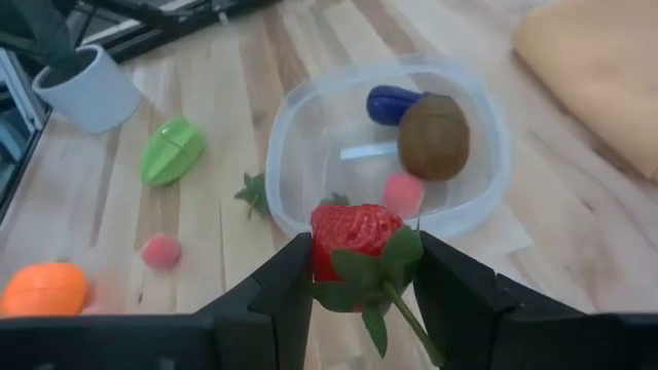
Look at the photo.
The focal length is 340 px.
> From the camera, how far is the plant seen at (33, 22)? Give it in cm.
34.9 cm
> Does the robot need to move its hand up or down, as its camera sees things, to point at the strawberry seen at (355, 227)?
up
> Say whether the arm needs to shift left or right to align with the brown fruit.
right
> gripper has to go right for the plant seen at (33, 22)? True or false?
false
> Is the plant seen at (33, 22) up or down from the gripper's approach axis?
up
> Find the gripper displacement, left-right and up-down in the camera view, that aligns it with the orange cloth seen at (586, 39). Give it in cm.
20.0 cm right and 7.4 cm up
